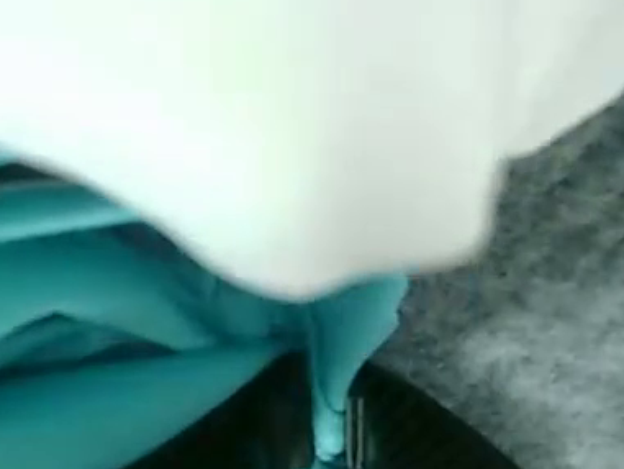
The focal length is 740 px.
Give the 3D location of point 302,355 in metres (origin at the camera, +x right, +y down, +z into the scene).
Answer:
(-0.002, 0.020, 0.123)

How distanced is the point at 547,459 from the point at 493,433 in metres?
0.015

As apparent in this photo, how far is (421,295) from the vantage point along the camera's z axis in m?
0.111

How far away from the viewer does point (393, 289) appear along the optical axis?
0.110 meters

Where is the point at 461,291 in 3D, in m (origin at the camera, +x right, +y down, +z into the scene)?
(0.023, 0.009, 0.111)

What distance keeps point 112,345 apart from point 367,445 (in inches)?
1.63

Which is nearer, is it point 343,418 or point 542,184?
point 542,184

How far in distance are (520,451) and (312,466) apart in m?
0.044

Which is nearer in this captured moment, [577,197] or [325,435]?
[577,197]

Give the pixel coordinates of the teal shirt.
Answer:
(41, 351)

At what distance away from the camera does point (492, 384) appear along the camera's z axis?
0.125 meters

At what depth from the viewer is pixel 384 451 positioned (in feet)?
0.351

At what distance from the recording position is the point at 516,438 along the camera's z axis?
5.35 inches

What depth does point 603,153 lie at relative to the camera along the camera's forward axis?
0.310 ft

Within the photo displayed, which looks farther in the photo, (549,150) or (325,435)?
(325,435)

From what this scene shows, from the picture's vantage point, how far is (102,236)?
0.108m

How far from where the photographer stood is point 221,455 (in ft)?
0.343
